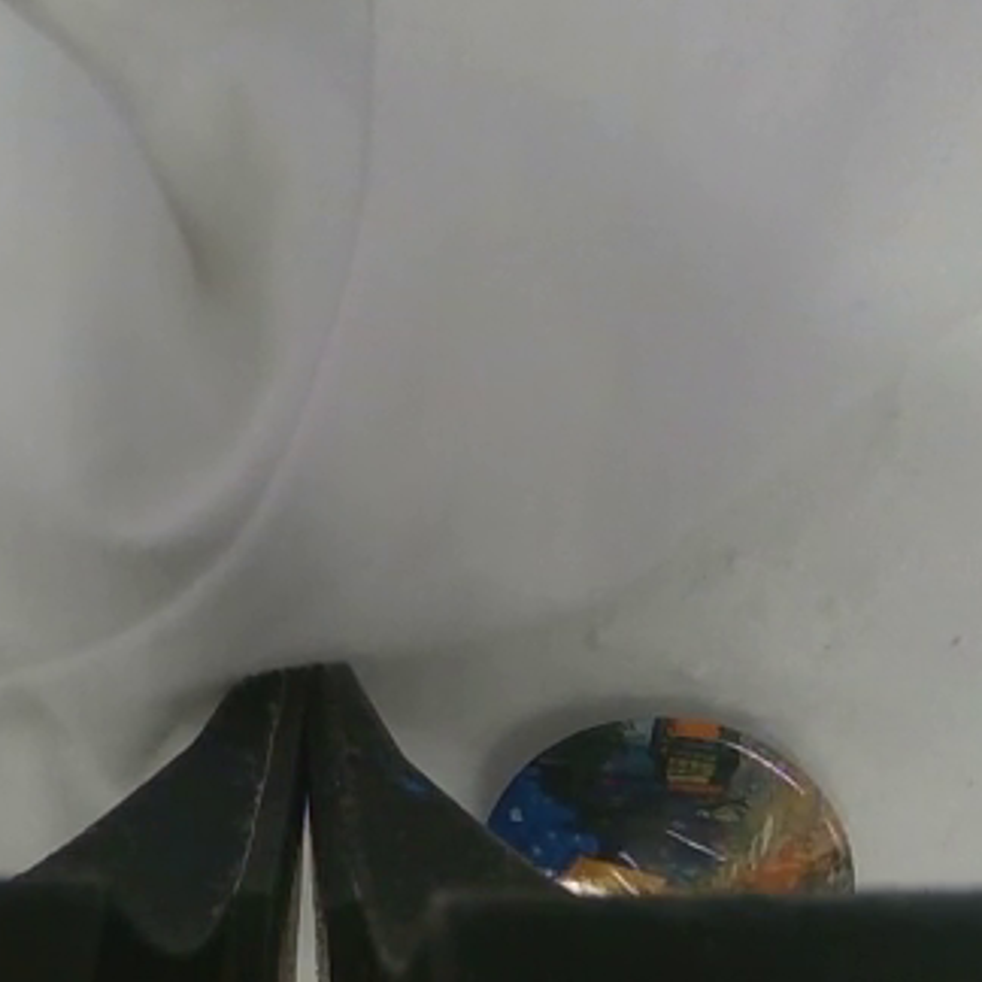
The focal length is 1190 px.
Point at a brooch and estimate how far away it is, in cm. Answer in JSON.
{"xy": [674, 807], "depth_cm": 14.2}
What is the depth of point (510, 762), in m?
0.150
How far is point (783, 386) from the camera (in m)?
0.126
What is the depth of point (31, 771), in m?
0.161
